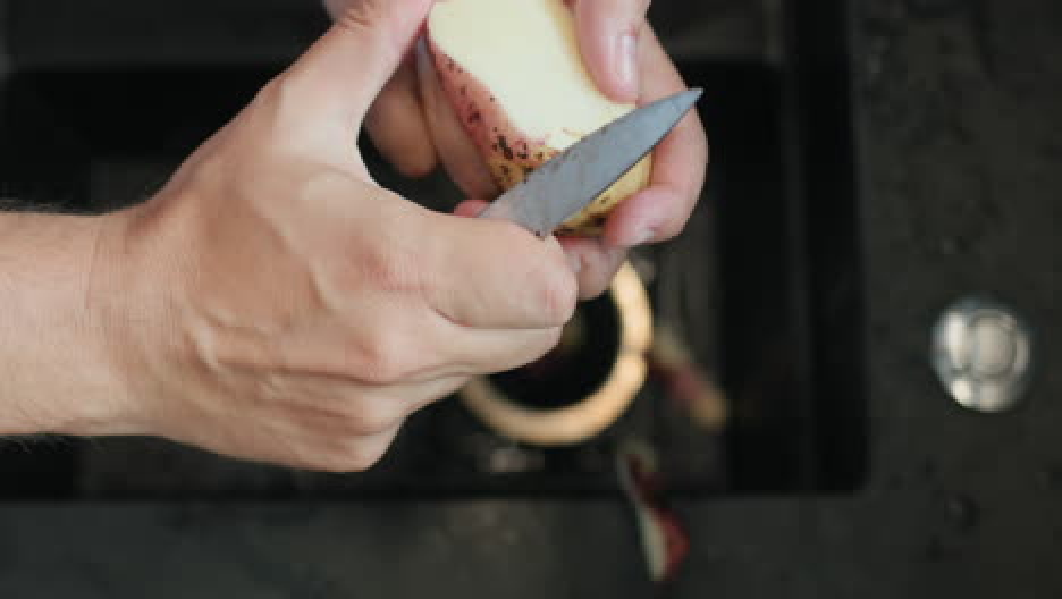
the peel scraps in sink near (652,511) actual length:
2 in
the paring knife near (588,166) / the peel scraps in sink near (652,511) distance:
6 in
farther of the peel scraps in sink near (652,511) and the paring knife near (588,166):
the peel scraps in sink
